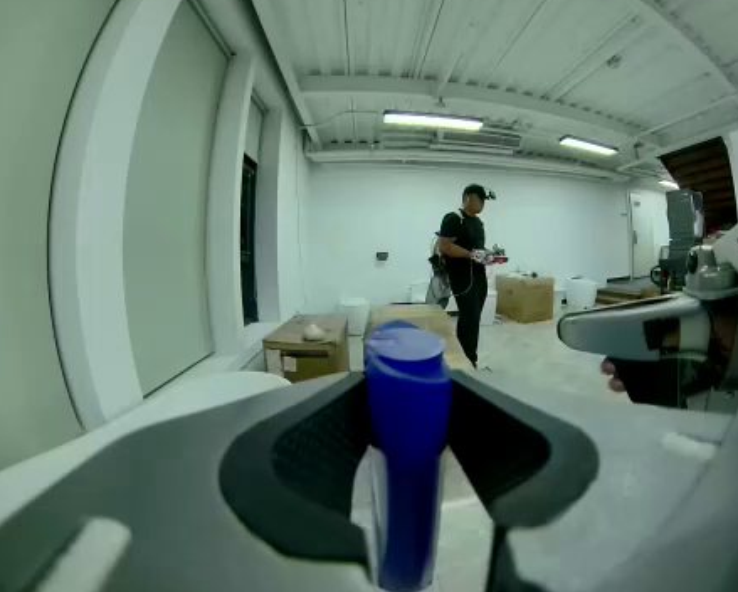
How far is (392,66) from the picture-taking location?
1870 millimetres

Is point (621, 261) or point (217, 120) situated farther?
point (621, 261)

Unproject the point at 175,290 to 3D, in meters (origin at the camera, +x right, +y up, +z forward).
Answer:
(-1.064, -0.002, 1.263)

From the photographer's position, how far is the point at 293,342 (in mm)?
1548

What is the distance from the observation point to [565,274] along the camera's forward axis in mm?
3864

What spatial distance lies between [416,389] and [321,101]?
336.3 cm

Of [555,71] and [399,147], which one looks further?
[399,147]

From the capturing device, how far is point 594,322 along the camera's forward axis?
0.140 m

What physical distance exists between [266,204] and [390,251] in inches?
80.33

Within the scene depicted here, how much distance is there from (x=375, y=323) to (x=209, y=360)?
1.064 metres

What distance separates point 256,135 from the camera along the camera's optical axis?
6.967 feet

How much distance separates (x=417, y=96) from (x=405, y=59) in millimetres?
403

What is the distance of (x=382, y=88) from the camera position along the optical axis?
2033mm

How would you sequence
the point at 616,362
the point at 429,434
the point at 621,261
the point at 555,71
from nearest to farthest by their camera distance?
the point at 429,434 < the point at 616,362 < the point at 555,71 < the point at 621,261

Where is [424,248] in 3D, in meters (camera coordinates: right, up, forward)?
(0.862, 0.739, 3.838)

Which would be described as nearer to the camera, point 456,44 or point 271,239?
point 456,44

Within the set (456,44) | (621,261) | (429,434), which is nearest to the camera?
(429,434)

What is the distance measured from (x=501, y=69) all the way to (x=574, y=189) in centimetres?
325.8

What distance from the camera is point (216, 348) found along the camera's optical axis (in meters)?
1.616

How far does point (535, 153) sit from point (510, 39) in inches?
110.19

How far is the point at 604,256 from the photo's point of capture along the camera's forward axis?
3792 mm

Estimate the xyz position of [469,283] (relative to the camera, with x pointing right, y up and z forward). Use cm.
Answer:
(74.6, 8.0, 179.4)

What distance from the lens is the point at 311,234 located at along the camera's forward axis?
375.3 centimetres
